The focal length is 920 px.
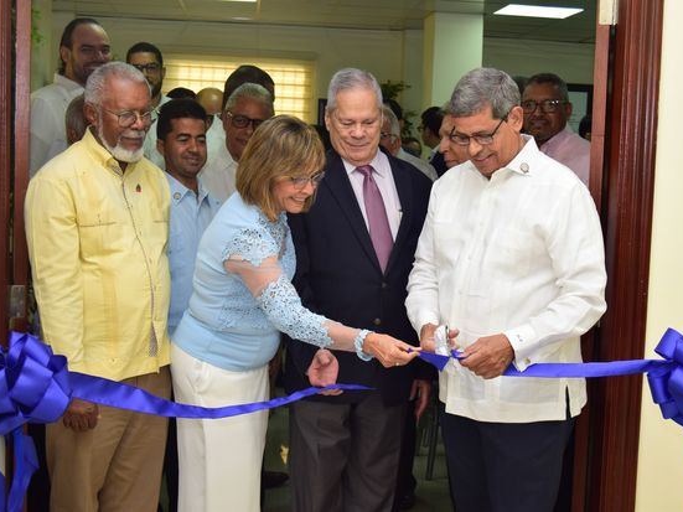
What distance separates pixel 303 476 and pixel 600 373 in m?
1.12

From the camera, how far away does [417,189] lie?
3.03m

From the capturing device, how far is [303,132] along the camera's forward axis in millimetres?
2649

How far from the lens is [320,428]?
291 centimetres

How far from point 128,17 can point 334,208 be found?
29.5 feet

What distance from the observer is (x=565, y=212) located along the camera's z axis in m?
2.52

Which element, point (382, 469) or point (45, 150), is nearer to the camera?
point (382, 469)

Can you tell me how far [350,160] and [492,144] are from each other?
1.75 ft

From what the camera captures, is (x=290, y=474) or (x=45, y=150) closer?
(x=290, y=474)

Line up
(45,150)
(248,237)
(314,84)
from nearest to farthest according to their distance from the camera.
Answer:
(248,237), (45,150), (314,84)

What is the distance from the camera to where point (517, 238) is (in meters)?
2.56

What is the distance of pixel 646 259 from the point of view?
2.69 meters

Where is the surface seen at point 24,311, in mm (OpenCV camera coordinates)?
(-907, 159, 2636)

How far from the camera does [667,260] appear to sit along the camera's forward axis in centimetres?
270

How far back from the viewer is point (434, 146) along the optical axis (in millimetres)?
6491

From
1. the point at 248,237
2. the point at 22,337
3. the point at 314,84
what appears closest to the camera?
the point at 22,337

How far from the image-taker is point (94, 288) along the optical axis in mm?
2675

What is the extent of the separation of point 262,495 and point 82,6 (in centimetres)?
782

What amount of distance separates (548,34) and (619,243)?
31.0 feet

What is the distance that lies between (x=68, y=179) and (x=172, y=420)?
1156mm

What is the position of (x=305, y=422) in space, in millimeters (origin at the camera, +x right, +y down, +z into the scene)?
(-114, 526, 2917)

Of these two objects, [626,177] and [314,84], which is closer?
[626,177]

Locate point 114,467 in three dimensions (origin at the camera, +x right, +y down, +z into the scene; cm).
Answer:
(-71, 66, 288)
